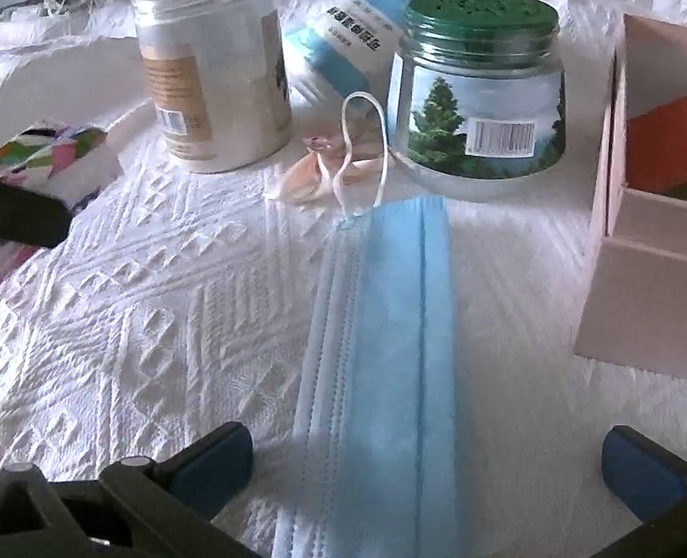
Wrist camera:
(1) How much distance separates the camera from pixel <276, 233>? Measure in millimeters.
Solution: 228 mm from the camera.
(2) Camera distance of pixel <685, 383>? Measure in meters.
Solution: Looks like 0.148 m.
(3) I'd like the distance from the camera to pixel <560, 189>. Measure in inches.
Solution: 9.0 in or so.
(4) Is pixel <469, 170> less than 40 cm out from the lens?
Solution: Yes
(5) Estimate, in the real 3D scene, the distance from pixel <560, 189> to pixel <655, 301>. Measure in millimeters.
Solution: My estimate is 104 mm.
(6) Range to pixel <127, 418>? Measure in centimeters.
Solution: I'd estimate 16.6 cm.
